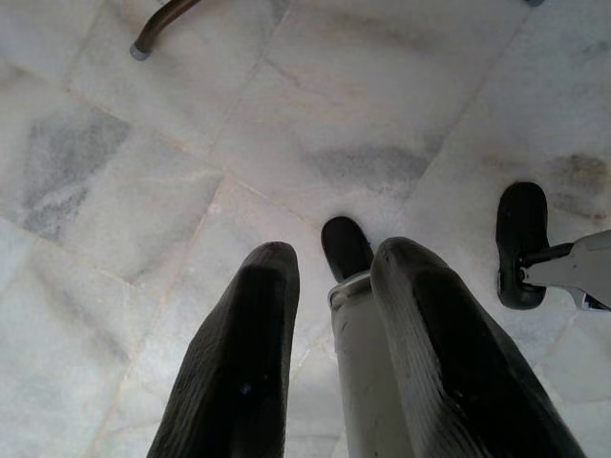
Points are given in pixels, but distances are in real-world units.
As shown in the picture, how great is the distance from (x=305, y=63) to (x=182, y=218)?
320 mm

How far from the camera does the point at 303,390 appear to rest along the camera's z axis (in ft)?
2.174

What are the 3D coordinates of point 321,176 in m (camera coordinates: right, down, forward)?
(0.020, -0.085, 0.633)

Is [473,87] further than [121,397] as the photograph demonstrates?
No

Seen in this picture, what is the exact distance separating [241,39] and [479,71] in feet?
1.236

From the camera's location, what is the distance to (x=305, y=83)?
2.039 ft

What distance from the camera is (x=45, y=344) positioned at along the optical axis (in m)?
0.699

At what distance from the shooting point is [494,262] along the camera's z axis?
628 millimetres

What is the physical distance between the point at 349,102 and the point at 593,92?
369 mm

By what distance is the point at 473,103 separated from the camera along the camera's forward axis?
1.987 ft

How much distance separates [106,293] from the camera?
67.9 cm

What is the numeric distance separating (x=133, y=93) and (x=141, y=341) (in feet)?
1.383

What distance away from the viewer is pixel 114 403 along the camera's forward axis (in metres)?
0.696

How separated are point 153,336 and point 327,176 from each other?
406 millimetres

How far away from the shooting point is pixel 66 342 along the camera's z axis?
694mm

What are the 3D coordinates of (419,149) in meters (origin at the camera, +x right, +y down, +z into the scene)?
(0.174, -0.127, 0.617)

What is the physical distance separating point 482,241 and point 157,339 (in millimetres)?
568

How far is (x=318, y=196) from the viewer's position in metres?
0.636

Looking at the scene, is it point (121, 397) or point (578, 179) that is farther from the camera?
point (121, 397)

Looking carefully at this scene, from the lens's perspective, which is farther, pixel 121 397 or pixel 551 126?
pixel 121 397

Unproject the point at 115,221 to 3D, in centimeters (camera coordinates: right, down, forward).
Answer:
(-32.9, -1.4, 66.7)
